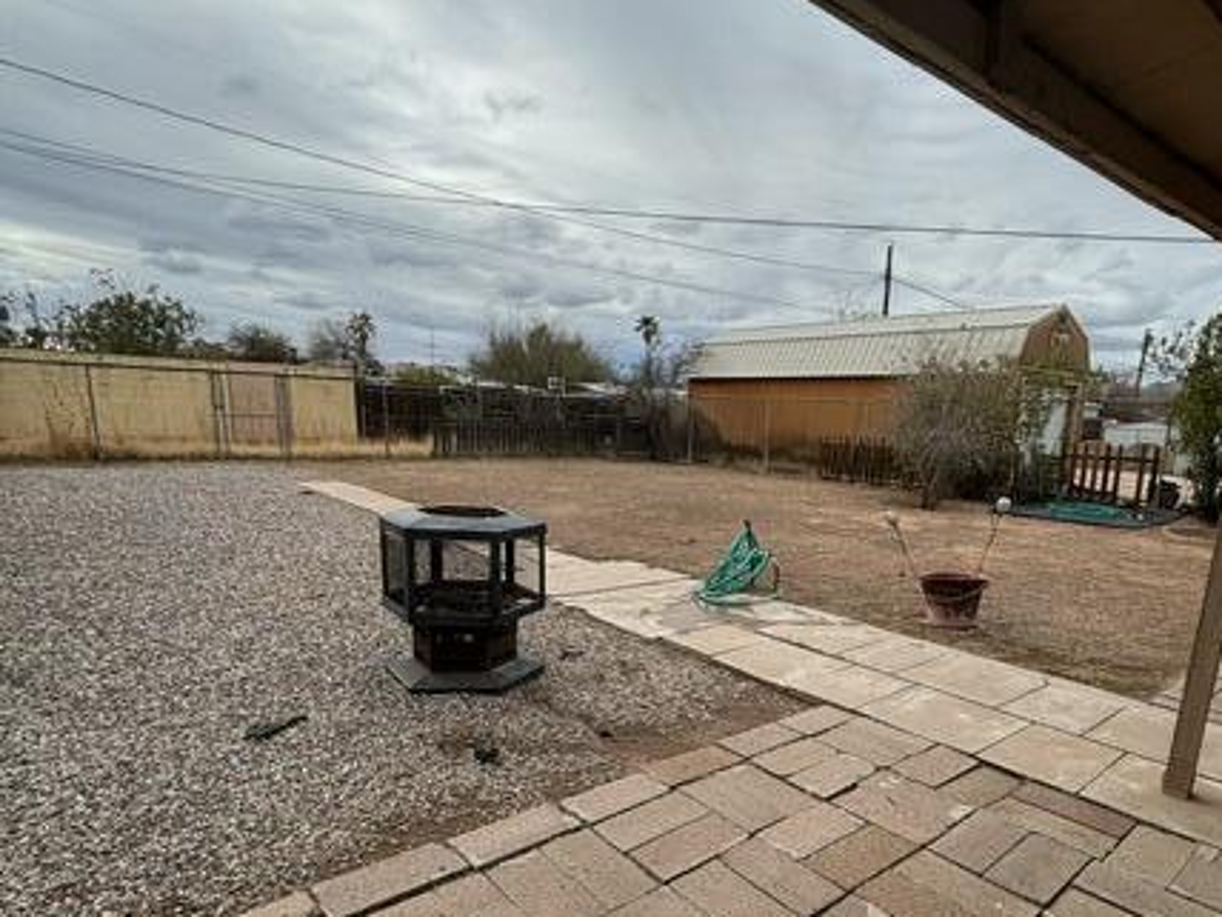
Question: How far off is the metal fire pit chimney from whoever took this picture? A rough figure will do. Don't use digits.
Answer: Four hundred one centimetres.

